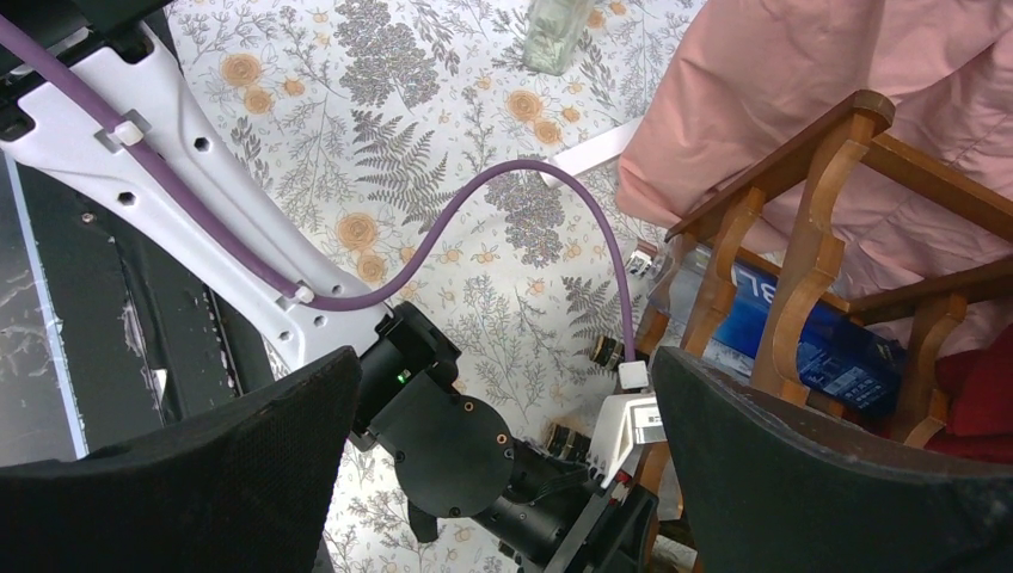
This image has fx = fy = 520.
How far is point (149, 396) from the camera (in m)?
0.449
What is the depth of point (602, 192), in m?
0.582
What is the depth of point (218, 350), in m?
0.470
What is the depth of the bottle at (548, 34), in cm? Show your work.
Actual size ≈ 6.0 cm
Endpoints: (528, 32), (578, 38)
Size in pixels = √((578 - 528)² + (38 - 32)²) = 50 px
Depth = focal length · actual size / size in pixels = 520 · 6.0 / 50 = 62.4 cm
